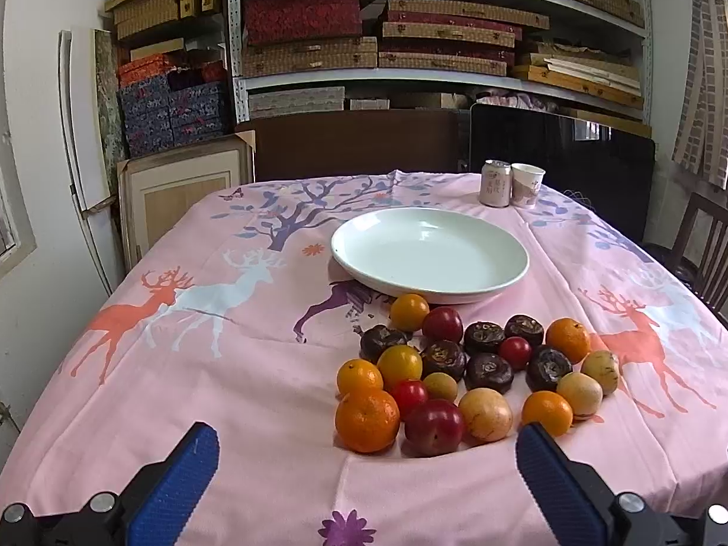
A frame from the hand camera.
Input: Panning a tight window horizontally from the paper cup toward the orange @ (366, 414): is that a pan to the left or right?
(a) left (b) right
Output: a
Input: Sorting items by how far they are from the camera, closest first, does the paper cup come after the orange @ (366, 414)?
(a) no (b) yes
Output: b
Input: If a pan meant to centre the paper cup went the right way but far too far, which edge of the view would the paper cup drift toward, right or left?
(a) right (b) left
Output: b
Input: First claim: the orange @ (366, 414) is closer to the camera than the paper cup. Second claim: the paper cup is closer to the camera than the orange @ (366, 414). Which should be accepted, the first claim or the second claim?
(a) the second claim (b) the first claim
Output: b
